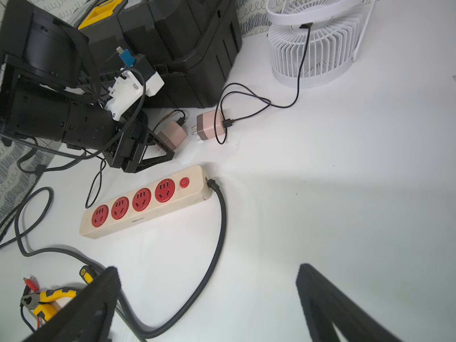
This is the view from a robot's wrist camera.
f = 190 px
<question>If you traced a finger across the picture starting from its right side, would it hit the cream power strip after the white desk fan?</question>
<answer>yes</answer>
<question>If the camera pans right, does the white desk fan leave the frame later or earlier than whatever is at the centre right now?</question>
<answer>later</answer>
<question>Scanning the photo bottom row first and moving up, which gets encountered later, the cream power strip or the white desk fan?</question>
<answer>the white desk fan</answer>
